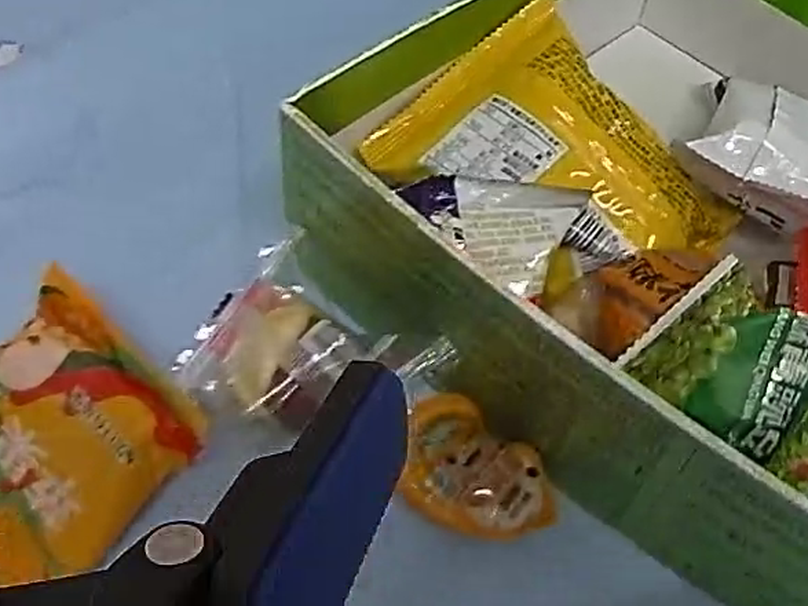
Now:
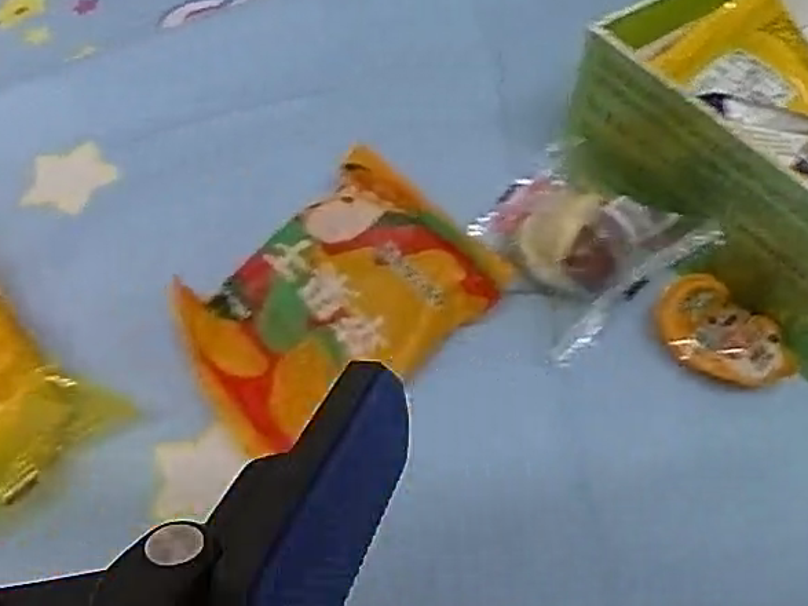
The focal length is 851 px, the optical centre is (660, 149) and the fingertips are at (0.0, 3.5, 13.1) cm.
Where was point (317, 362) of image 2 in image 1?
[17, 530]
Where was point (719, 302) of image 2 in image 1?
[462, 433]
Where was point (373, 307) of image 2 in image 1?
[63, 468]
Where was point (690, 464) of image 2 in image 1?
out of view
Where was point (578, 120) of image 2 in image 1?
[295, 211]
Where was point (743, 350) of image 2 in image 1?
[492, 492]
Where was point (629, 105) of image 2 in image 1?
[336, 201]
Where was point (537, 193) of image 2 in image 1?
[249, 306]
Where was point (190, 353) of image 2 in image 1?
out of view
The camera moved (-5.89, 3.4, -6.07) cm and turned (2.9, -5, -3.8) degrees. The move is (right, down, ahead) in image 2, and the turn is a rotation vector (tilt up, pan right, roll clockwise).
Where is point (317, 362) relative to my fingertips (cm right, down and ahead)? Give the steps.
Same point in image 1: (17, 530)
Lens distortion: too large to triangulate
Depth ≈ 22.5 cm
Right of the camera ≈ -9.9 cm
Down from the camera ≈ 6.1 cm
Offset = (right, down, depth) - fingertips = (-9.9, 6.1, 22.5) - (0.0, 3.5, 13.1) = (-9.9, 2.6, 9.4) cm
If I closed now, would that point be between the fingertips? no
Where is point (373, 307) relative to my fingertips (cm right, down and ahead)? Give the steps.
Same point in image 1: (63, 468)
Lens distortion: too large to triangulate
Depth ≈ 23.7 cm
Right of the camera ≈ -8.4 cm
Down from the camera ≈ 4.7 cm
Offset = (right, down, depth) - fingertips = (-8.4, 4.7, 23.7) - (0.0, 3.5, 13.1) = (-8.4, 1.2, 10.6) cm
If I closed now, would that point be between the fingertips? no
